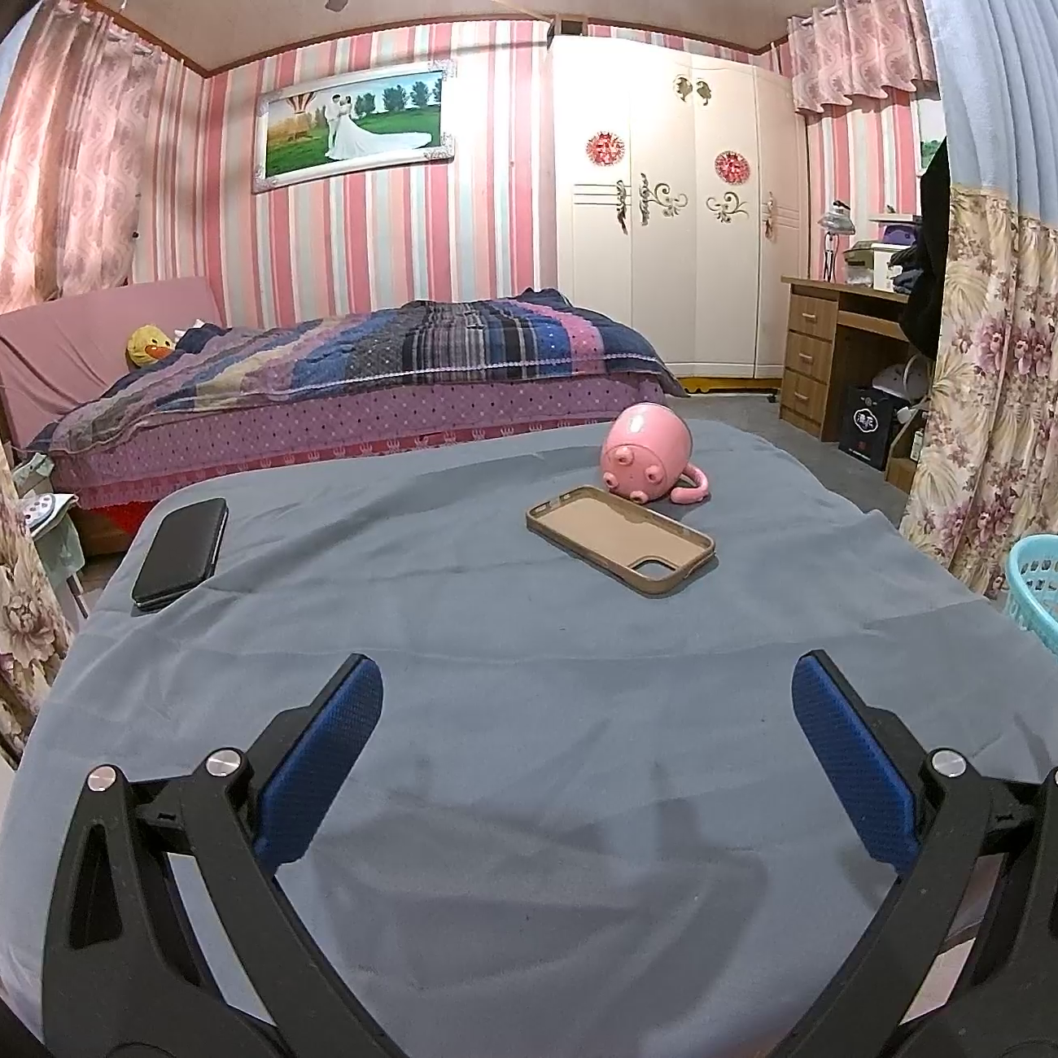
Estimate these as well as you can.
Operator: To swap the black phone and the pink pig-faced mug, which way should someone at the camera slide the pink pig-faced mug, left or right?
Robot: left
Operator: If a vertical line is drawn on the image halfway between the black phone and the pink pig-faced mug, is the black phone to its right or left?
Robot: left
